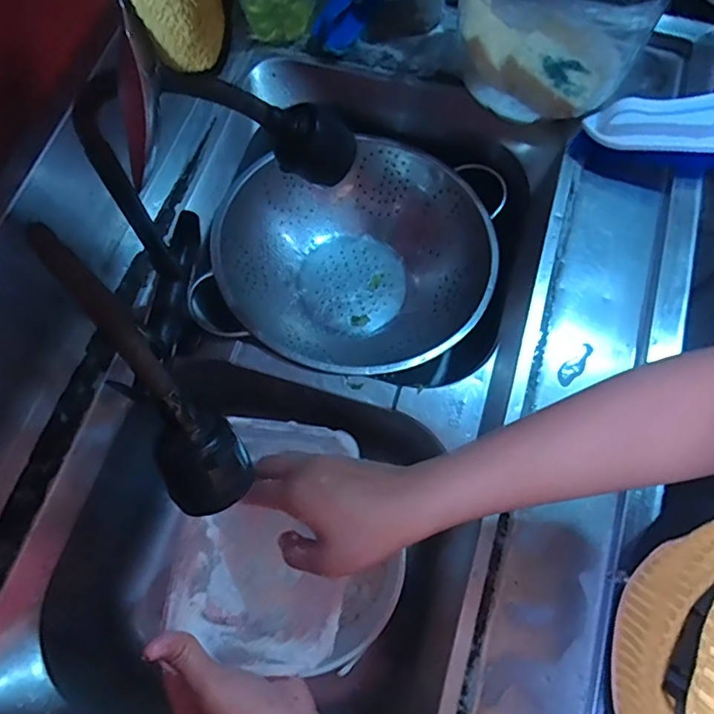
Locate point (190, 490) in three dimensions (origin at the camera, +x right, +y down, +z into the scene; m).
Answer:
(-0.097, 0.078, 0.320)

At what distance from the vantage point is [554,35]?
0.630m

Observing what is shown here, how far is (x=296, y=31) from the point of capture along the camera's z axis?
0.698 meters

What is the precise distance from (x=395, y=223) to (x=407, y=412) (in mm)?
319

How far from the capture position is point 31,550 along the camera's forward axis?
0.519 metres

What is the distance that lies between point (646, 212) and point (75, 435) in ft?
2.119

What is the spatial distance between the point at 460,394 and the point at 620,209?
0.912 ft

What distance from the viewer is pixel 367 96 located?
72.0cm

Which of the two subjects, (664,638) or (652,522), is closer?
(664,638)

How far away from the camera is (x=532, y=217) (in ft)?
2.156

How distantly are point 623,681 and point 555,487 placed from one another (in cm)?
17.0

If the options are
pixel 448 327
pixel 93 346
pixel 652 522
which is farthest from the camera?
pixel 448 327

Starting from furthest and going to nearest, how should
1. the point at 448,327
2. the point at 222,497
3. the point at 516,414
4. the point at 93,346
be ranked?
1. the point at 448,327
2. the point at 93,346
3. the point at 516,414
4. the point at 222,497

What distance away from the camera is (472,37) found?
577 millimetres

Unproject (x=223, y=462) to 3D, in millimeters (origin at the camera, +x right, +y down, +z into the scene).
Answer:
(-79, 63, 328)

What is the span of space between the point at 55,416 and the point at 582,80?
66.5 centimetres

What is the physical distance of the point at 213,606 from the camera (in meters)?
0.418

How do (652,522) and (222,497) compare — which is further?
(652,522)

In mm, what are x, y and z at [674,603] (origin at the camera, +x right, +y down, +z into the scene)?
(202, 157, 351)

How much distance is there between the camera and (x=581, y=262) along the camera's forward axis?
586 mm

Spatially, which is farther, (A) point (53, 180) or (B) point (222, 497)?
(A) point (53, 180)

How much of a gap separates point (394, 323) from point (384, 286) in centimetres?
6.0

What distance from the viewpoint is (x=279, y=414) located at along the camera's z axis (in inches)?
25.47
